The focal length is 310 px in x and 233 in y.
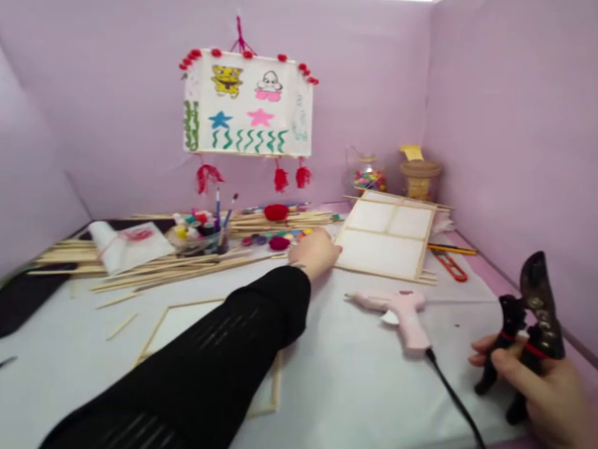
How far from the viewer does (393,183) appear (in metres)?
0.737

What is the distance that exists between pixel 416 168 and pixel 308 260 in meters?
0.329

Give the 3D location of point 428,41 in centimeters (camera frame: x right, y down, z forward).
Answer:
(26.0, -51.2, 53.1)

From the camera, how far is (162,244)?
2.272 feet

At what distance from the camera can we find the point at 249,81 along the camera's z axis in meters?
0.447

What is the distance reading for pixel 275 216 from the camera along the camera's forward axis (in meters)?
0.748

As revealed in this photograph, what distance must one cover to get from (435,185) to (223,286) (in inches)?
18.66

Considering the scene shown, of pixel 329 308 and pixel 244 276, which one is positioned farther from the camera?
pixel 244 276

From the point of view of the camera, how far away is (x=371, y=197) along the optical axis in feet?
2.156

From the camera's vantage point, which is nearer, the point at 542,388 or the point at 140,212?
the point at 542,388

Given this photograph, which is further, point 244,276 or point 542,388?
point 244,276

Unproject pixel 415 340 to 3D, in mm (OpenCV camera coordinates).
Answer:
(140, 182, 392)

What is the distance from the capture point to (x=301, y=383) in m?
0.400

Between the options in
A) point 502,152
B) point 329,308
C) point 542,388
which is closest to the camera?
point 542,388

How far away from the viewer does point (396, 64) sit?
574 mm

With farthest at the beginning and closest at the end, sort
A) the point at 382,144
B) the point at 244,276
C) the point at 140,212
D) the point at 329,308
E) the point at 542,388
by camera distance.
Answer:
the point at 140,212, the point at 382,144, the point at 244,276, the point at 329,308, the point at 542,388

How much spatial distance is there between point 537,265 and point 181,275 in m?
0.546

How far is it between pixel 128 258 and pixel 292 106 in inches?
17.90

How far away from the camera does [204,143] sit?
0.483 m

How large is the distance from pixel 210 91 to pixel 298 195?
1.377 feet

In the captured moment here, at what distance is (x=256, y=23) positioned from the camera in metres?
0.574

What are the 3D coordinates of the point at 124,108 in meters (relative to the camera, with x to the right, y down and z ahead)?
(-0.356, -0.327, 0.712)

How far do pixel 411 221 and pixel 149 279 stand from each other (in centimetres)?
46.1
